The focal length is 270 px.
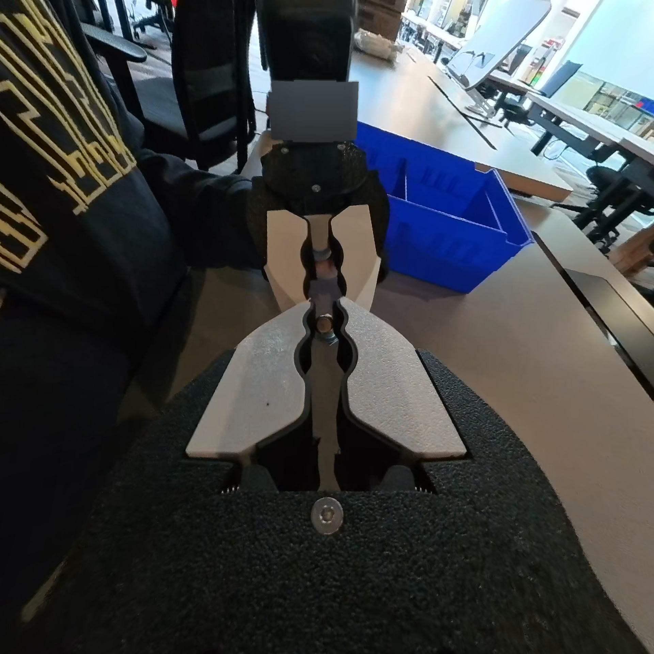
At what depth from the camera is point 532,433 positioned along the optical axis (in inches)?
10.79

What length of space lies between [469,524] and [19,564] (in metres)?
0.213

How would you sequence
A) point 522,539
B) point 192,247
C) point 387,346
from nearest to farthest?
point 522,539 < point 387,346 < point 192,247

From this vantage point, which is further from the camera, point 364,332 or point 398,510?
point 364,332

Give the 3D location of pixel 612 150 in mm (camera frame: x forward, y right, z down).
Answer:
(1724, 1797, -1110)

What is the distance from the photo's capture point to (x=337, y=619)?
3.8 centimetres

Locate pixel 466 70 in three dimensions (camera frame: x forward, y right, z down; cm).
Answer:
(87.5, 44.4, -81.8)

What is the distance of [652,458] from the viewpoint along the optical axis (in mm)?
289

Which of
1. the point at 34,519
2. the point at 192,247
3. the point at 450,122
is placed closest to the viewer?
the point at 34,519

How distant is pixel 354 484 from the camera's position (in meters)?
0.210

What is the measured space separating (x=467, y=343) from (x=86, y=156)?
0.378 meters

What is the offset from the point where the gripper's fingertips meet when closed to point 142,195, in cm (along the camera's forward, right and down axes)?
(6.8, -14.1, -9.1)

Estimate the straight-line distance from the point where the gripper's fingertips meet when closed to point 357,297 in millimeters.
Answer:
24

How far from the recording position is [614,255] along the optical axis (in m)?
2.295

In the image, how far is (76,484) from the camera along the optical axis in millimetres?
160

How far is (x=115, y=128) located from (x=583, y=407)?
514 millimetres

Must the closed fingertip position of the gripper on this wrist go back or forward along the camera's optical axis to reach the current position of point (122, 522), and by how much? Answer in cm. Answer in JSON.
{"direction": "back", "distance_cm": 9.1}

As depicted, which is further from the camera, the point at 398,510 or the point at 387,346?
the point at 387,346

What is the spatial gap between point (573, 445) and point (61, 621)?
1.246 ft

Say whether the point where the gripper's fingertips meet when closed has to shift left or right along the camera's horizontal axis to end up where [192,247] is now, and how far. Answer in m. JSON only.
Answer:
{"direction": "left", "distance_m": 0.132}

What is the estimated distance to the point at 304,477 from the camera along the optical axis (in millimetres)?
205

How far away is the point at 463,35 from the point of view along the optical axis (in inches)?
164.65

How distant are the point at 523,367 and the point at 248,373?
358 millimetres

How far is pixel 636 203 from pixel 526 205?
192.4 centimetres

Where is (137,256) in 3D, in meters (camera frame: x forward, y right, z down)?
(0.194, -0.134, -0.050)

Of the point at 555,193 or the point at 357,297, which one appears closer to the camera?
the point at 357,297

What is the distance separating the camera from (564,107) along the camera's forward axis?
2.209m
